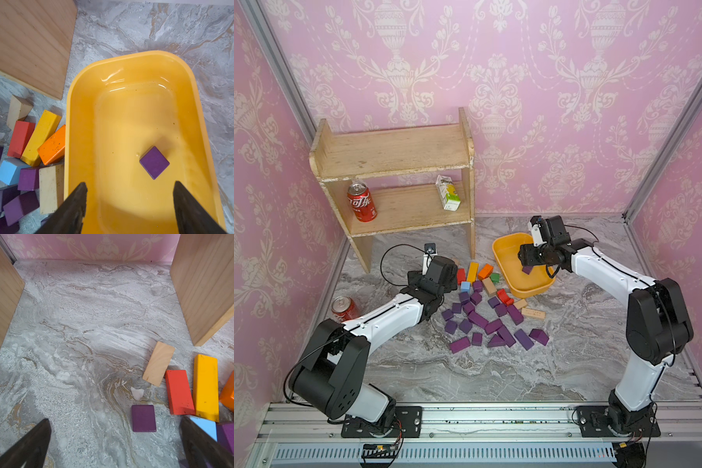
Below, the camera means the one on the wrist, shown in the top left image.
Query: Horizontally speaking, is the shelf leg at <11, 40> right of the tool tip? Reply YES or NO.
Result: NO.
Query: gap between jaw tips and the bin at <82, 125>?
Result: The bin at <82, 125> lies roughly 120 mm from the fingertips.
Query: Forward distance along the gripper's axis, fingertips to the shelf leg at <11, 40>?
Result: The shelf leg at <11, 40> lies ahead of the gripper tips, along the gripper axis, by 118 mm.
